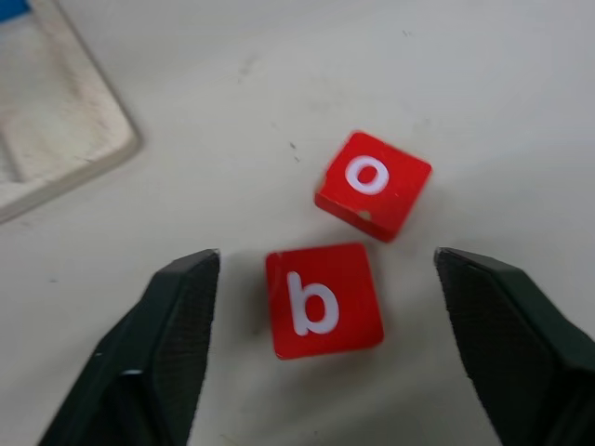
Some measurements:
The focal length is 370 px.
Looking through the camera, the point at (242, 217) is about 12 cm away.
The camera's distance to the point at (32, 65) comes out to 14 cm.
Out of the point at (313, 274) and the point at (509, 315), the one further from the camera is the point at (313, 274).
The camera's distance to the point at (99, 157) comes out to 12 cm.
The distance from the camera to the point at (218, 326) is 10 cm.
